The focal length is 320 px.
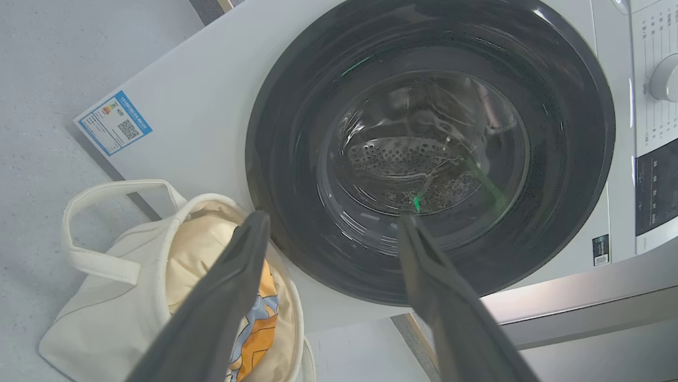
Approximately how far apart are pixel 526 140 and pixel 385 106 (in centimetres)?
20.3

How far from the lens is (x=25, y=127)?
0.473m

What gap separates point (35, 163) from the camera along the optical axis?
471mm

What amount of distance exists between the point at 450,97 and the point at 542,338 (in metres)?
2.270

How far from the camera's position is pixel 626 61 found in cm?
38.4

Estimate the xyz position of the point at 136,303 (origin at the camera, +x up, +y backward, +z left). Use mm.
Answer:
(-123, -356, 223)

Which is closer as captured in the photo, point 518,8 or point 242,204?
point 518,8

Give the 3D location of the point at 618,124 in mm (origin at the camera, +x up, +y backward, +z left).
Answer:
(89, -423, -374)

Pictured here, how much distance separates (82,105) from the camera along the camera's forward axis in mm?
571

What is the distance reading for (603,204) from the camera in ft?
1.574

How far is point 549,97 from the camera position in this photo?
0.400 meters

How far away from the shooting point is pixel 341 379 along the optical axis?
107.5 cm

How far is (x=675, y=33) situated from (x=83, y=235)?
2.783 ft

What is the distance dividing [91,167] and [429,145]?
0.564 m

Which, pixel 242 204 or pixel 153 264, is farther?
pixel 242 204

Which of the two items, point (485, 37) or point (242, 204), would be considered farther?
point (242, 204)

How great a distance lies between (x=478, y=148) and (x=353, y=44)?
0.245 meters

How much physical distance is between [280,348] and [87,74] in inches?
24.25

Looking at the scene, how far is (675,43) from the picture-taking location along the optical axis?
37.4cm

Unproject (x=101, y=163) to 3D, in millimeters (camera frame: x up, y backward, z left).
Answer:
(49, -565, 417)

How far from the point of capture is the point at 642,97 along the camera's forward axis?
1.328ft
